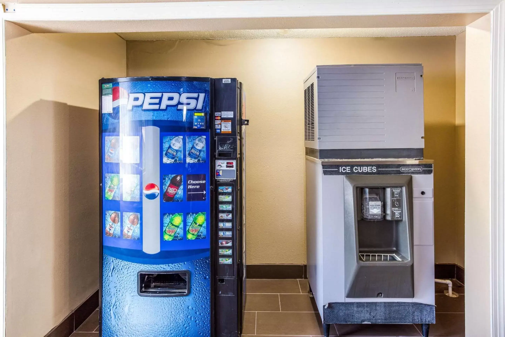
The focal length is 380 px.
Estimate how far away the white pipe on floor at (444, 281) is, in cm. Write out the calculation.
Edges: (439, 278), (454, 297)
True span ~ 19.5 cm
Span in pixels = sqrt((454 - 439)**2 + (297 - 278)**2) = 24 px
Depth = focal length * true span / span in pixels = 380 * 19.5 / 24 = 308.8 cm
